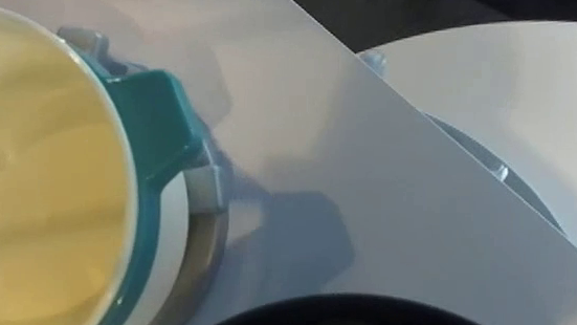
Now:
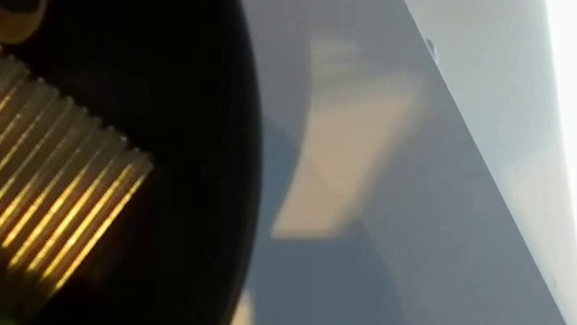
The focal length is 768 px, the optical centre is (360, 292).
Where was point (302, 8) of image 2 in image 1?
[547, 315]
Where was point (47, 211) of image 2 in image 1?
out of view
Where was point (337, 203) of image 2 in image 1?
out of view
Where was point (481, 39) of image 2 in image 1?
out of view
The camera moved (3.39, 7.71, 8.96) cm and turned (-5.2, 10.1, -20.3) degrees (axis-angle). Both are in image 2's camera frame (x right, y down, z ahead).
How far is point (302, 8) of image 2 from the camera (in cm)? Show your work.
Match in image 1: (547, 315)
Lens distortion: small
Corrected for the turn = (547, 315) rotated by (5.2, -10.1, 20.3) degrees = (404, 285)
Parallax in y = 285 - 8 = 277 px
Pixels from centre = 285 - 292 = -7 px
Depth = (focal length * move down - pixels from centre * move ahead) / parallax = (768 * 7.71 - (-7) * 8.96) / 277 = (5921.28 - (-62.72)) / 277 = 5984 / 277 = 21.6 cm
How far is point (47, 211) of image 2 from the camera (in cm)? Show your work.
Match in image 1: out of view, so can't triangulate
Depth ~ 18.1 cm
